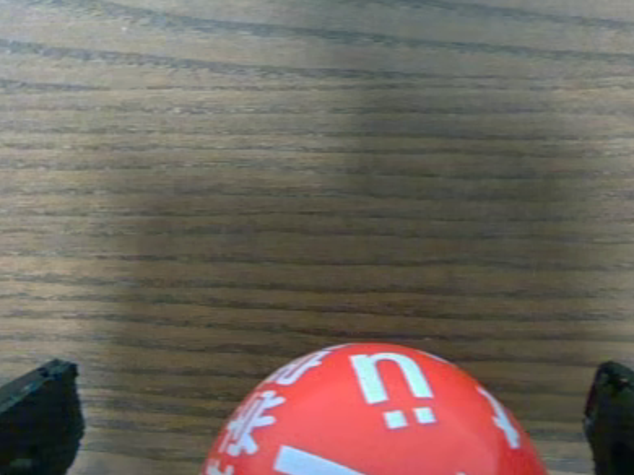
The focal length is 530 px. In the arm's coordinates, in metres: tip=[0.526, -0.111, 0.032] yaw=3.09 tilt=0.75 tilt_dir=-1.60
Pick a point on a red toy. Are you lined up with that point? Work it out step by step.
Red toy: pixel (371, 422)
Where the gripper would land if it went straight down: (321, 393)
Gap right in the picture ≈ 0.008 m
Gap up in the picture ≈ -0.004 m
Picture right, in the arm's axes = (cos(yaw), sin(yaw)) = (cos(3.09), sin(3.09)) = (-0.999, 0.052)
Picture up, in the arm's axes = (-sin(yaw), cos(yaw)) = (-0.052, -0.999)
Move = gap right * picture right + gap up * picture up = 0.008 * (-0.999, 0.052) + (-0.004) * (-0.052, -0.999) = (-0.008, 0.004) m
Goal = tip + move = (0.526, -0.111) + (-0.008, 0.004) = (0.518, -0.107) m
Distance to move = sqrt((-0.008)^2 + 0.004^2) = 0.009 m
Lined up (within 0.02 m)? 0.009 < 0.02, so yes
